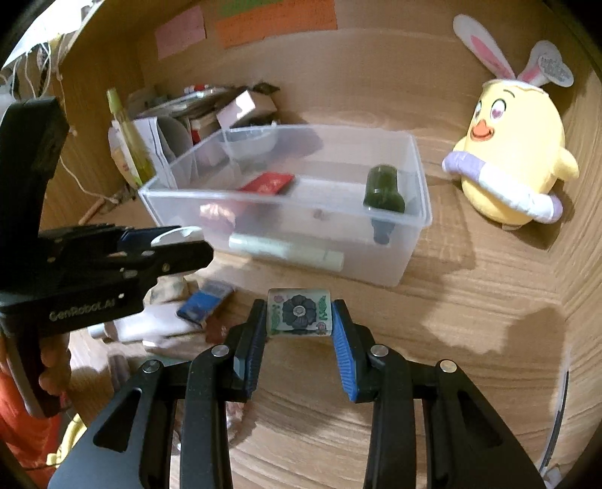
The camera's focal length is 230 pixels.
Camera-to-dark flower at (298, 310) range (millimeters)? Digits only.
121
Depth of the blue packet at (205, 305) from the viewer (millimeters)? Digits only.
166
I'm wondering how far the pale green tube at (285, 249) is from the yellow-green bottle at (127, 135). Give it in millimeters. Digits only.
349
